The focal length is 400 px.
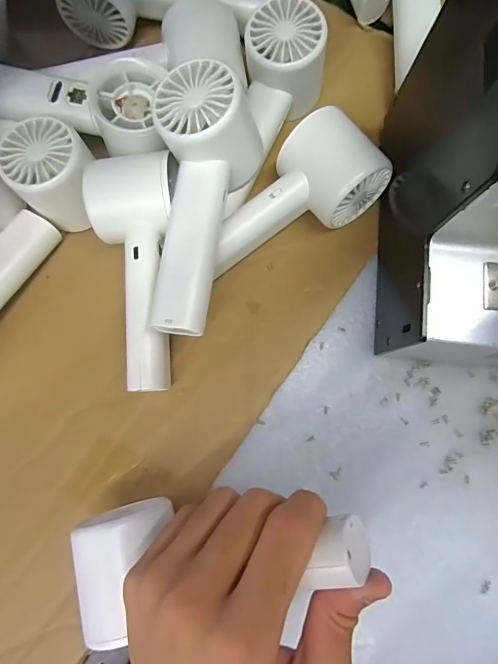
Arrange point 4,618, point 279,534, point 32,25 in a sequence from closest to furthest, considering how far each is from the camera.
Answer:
point 279,534 → point 4,618 → point 32,25

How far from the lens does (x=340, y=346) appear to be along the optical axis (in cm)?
28.2

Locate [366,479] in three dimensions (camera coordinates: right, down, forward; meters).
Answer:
(0.078, 0.098, 0.267)

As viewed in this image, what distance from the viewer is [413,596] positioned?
0.257m

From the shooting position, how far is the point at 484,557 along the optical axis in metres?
0.259

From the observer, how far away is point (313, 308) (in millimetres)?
279

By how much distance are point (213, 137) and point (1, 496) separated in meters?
0.264

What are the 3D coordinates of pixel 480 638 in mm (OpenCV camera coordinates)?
(144, 191, 251)

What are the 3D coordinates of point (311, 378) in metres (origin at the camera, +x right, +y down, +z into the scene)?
(0.043, 0.032, 0.276)

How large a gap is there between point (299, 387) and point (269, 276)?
0.081 meters

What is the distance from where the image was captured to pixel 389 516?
264 mm

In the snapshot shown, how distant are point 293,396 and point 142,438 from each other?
105mm

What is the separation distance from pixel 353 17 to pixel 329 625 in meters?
0.418

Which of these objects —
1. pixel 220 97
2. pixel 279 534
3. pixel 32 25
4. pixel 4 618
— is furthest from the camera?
pixel 32 25

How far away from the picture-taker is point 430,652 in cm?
25.0

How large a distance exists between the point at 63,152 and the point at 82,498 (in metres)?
0.222

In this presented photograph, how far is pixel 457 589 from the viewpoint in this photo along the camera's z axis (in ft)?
0.844

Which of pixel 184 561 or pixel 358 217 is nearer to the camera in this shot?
pixel 184 561

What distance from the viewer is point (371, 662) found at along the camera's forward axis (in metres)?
0.249

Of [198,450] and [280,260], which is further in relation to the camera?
[280,260]

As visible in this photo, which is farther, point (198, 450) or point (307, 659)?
point (198, 450)

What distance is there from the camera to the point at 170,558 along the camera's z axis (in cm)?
17.3

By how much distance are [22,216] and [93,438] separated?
0.162m
